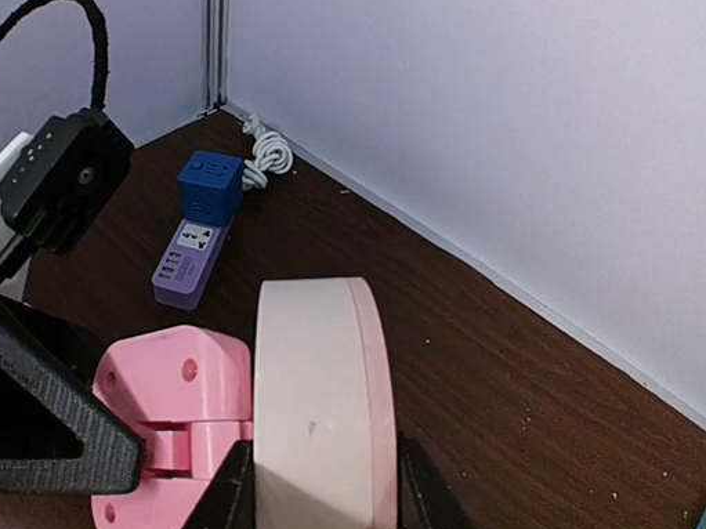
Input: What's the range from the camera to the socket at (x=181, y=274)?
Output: Roughly 48.2 centimeters
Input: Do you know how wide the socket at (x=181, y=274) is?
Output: Roughly 5.6 centimeters
